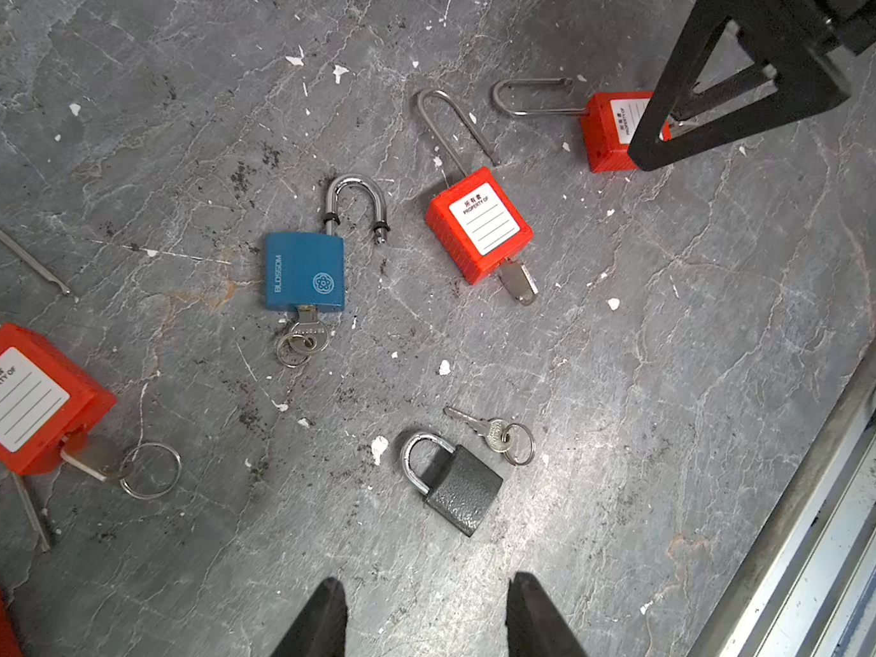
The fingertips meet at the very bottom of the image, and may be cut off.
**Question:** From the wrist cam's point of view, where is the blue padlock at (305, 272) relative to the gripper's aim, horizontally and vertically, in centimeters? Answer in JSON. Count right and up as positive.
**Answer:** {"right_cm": -5.6, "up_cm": 3.1}

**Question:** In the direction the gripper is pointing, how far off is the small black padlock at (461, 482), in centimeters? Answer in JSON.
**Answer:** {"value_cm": 9.9}

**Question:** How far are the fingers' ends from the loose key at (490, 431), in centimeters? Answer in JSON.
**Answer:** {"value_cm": 13.7}

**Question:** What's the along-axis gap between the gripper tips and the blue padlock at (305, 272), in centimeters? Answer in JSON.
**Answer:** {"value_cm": 14.2}

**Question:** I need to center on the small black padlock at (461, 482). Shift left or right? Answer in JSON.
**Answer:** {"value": "right"}

